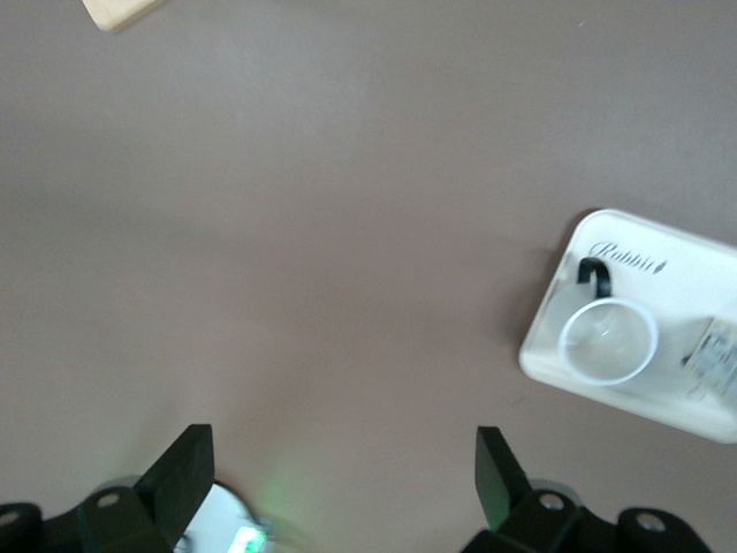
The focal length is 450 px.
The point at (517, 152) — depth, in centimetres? 50.1
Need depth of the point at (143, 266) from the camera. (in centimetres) 58.7
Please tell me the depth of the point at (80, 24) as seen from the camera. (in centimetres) 51.5
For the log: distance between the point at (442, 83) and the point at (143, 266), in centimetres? 44.0
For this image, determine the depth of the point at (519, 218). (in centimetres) 52.0
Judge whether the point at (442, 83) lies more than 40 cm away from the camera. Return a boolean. true
